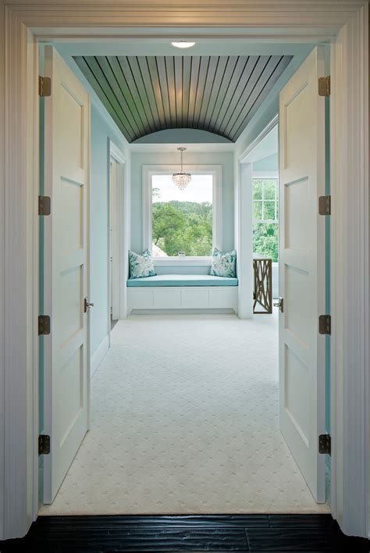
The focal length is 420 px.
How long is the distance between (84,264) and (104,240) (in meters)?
2.05

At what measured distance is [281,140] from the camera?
8.59ft

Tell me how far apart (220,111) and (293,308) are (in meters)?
3.89

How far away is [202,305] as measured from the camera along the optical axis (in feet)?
22.7

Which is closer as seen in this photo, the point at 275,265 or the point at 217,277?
the point at 217,277

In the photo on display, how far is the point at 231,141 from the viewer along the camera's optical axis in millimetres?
6891

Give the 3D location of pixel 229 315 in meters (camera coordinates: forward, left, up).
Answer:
(6.95, -0.72, -0.63)

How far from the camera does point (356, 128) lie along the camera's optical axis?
1.77 metres

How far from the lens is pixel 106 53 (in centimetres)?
291

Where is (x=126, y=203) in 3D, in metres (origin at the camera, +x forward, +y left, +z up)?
(6.79, 0.94, 1.17)

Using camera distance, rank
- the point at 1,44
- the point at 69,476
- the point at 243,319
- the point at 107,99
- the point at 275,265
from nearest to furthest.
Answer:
the point at 1,44 < the point at 69,476 < the point at 107,99 < the point at 243,319 < the point at 275,265

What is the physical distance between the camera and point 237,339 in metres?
5.30

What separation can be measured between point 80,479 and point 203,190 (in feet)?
20.1

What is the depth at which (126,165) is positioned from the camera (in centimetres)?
676

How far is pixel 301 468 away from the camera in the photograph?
88.9 inches

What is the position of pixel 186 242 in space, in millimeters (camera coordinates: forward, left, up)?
(7758, -21, 621)

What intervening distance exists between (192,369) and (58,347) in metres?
2.18

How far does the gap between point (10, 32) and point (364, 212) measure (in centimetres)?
165

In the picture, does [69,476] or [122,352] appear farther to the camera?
[122,352]

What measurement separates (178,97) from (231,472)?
168 inches

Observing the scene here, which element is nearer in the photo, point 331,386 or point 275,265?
point 331,386

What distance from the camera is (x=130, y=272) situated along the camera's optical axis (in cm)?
714

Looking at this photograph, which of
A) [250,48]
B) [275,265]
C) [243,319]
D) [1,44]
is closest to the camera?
[1,44]
